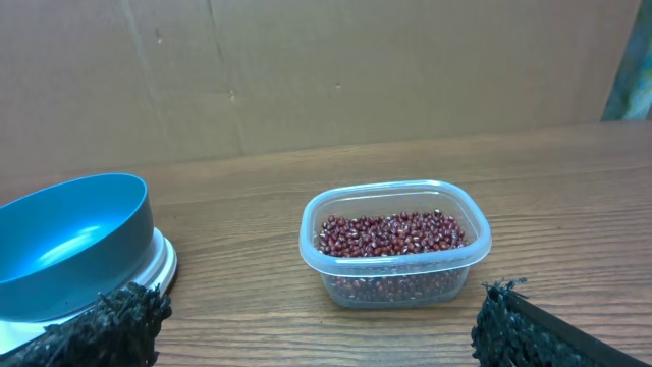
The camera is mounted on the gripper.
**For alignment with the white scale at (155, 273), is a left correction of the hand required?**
Yep.

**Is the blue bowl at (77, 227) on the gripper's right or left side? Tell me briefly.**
Left, judging by the image.

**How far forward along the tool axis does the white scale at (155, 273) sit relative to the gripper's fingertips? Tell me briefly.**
Still 18.9 centimetres.

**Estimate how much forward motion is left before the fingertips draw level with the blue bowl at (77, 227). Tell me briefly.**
Estimated 24.2 centimetres.

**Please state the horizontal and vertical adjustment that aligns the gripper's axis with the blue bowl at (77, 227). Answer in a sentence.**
Move 27.9 centimetres left and 13.0 centimetres down.

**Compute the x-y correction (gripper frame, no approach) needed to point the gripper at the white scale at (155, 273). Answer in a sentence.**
Move 17.0 centimetres left and 15.0 centimetres down.

